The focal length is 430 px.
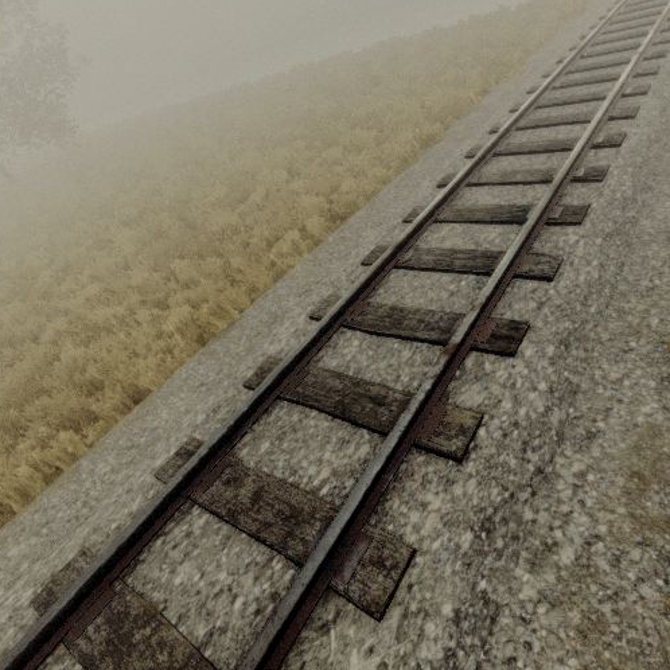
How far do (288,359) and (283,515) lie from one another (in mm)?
1659

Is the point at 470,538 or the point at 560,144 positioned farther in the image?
the point at 560,144

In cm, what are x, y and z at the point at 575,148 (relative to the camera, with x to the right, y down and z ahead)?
(359, -276, 642)

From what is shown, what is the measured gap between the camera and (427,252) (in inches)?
224

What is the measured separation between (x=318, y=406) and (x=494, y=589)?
2077mm

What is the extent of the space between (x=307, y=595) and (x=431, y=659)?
819 millimetres

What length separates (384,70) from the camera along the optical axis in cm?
1886

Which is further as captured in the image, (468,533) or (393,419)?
(393,419)

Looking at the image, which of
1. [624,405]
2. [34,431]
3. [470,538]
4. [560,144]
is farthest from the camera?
[560,144]

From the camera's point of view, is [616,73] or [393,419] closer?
[393,419]

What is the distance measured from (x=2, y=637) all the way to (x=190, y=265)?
672 cm

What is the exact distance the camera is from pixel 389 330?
4.64 meters

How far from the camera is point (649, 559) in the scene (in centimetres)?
249

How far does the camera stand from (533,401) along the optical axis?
11.4ft

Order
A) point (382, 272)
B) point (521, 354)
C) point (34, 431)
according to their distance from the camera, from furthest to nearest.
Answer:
point (34, 431) → point (382, 272) → point (521, 354)

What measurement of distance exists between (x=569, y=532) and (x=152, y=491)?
343cm

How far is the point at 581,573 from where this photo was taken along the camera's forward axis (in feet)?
8.31

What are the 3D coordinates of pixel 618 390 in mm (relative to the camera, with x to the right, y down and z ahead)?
(2336, 467, 3449)

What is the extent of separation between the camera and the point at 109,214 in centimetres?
1484

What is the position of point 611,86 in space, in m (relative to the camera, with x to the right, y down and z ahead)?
(5.64, -5.03, 8.79)

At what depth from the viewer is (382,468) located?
314 centimetres

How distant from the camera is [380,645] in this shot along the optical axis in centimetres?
244

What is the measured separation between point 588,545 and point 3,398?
298 inches
